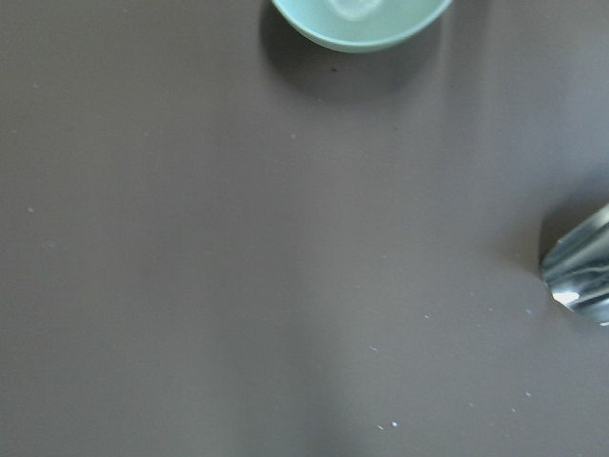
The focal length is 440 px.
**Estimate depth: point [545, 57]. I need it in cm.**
Its depth is about 32.4 cm.

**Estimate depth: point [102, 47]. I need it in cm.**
Its depth is about 34.3 cm.

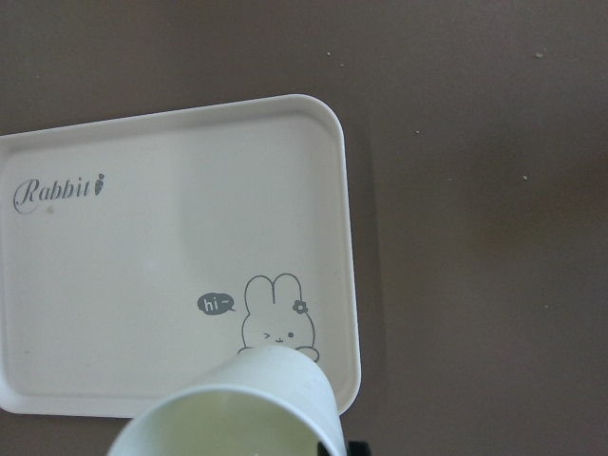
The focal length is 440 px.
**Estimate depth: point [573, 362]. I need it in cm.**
Its depth is about 26.9 cm.

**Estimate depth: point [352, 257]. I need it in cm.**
Its depth is about 30.0 cm.

